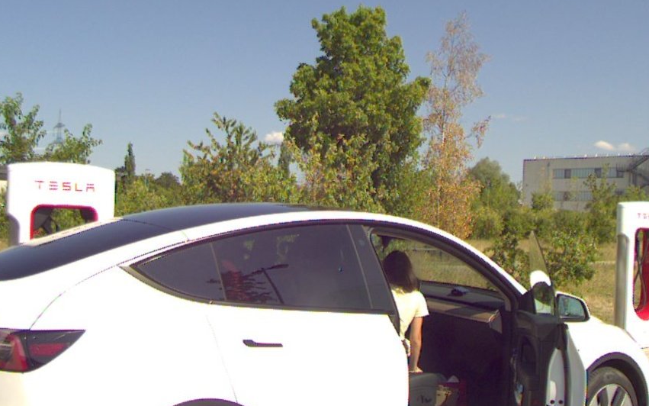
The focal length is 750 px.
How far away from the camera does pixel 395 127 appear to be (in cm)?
1477

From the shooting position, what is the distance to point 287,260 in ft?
15.9

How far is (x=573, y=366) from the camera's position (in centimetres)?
458

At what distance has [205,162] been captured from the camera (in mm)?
34508

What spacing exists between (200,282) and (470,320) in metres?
1.90

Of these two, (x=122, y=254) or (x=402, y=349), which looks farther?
(x=402, y=349)

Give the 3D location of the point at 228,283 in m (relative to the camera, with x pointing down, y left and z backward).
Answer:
(0.43, 0.54, -4.11)

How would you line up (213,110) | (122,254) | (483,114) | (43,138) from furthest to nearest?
(213,110), (483,114), (43,138), (122,254)

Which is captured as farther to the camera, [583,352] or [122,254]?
[583,352]

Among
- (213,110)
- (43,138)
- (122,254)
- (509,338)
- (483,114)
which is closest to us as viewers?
(122,254)

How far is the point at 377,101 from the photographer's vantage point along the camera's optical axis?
13864mm

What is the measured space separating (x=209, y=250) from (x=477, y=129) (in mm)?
27553

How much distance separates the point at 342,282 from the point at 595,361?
2.32 metres

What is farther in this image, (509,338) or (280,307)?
(509,338)

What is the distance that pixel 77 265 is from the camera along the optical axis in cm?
306

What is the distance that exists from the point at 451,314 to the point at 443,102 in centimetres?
2669

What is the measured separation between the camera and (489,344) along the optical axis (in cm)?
463

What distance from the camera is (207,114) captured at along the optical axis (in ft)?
107

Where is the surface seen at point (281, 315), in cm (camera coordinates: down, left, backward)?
(51, 21, -348)

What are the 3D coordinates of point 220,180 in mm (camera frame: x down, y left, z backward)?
(-1015, 4926, -34786)

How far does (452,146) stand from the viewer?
30.5 m

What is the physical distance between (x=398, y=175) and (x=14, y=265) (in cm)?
1223

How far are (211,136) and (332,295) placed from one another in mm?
30470
